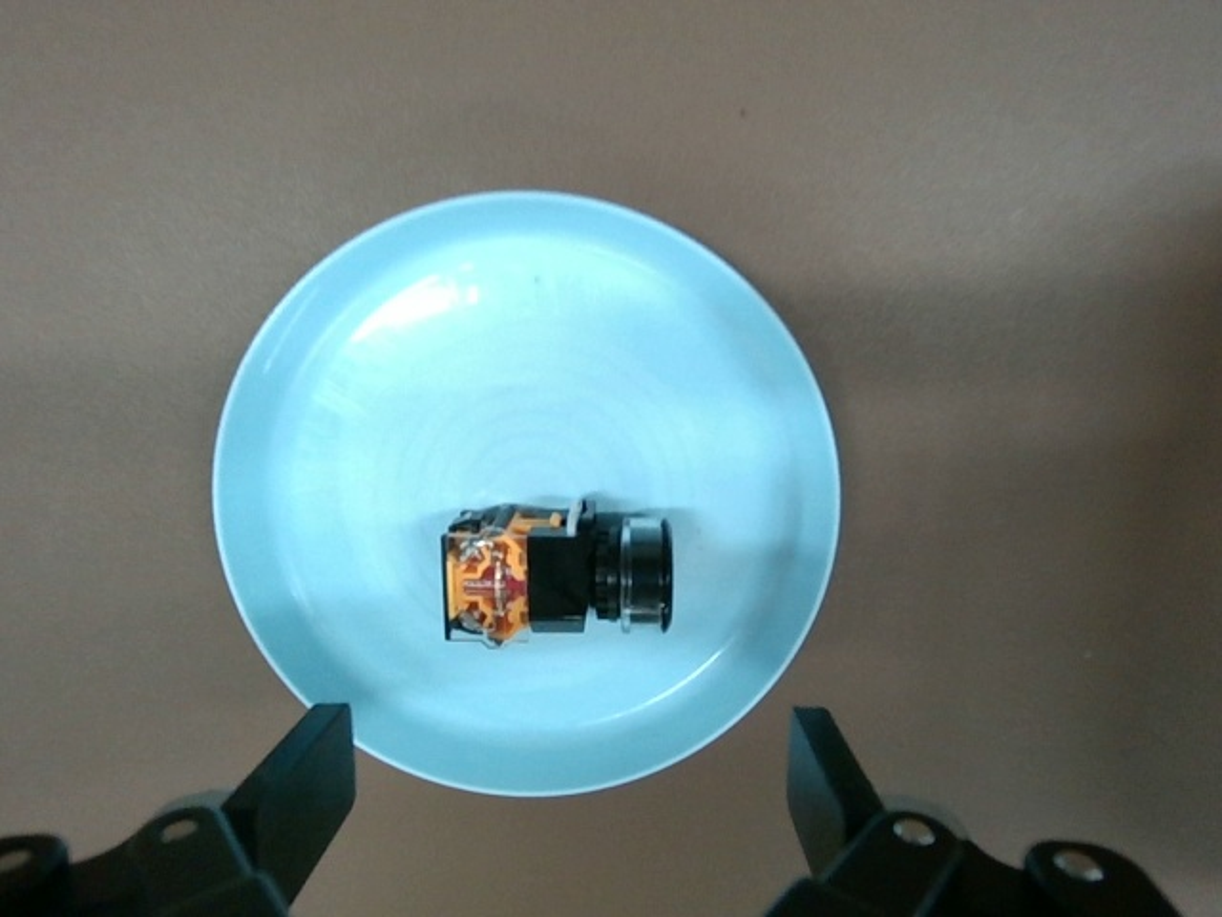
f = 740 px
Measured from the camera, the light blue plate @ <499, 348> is 22.5 cm away.
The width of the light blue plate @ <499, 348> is 18.6 cm.
